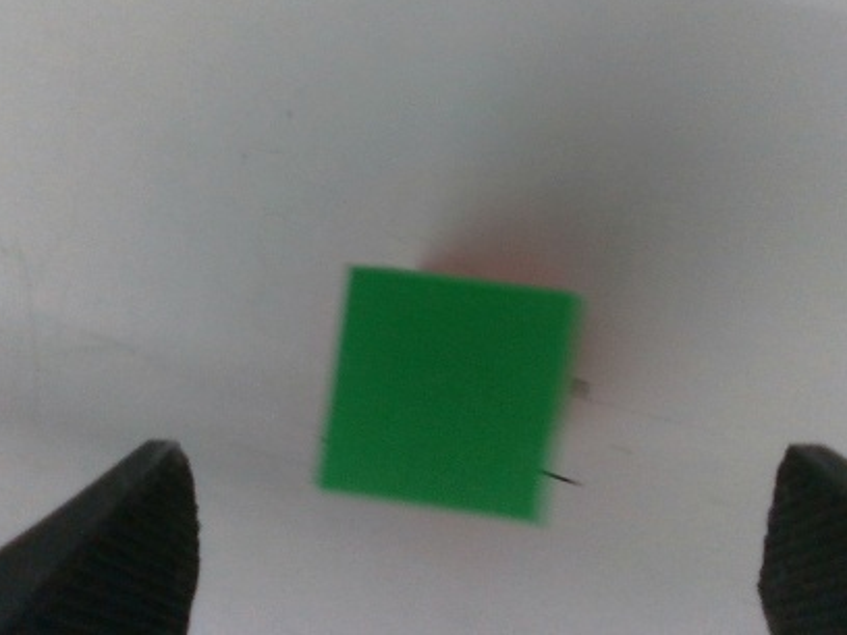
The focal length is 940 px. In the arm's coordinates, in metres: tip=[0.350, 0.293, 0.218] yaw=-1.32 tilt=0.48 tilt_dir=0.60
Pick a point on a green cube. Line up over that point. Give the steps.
Green cube: pixel (449, 387)
Where the gripper would land: (533, 441)
Gap right in the image: about -0.019 m
Gap up in the image: about 0.012 m
Image right, in the arm's axes = (cos(yaw), sin(yaw)) = (cos(-1.32), sin(-1.32)) = (0.248, -0.969)
Image up, in the arm's axes = (-sin(yaw), cos(yaw)) = (0.969, 0.248)
Move = gap right * image right + gap up * image up = -0.019 * (0.248, -0.969) + 0.012 * (0.969, 0.248) = (0.007, 0.021) m
Goal = tip + move = (0.350, 0.293) + (0.007, 0.021) = (0.357, 0.314) m
Length of the move = sqrt(0.007^2 + 0.021^2) = 0.022 m
Lined up before moving (within 0.02 m)? 0.022 >= 0.02, so no
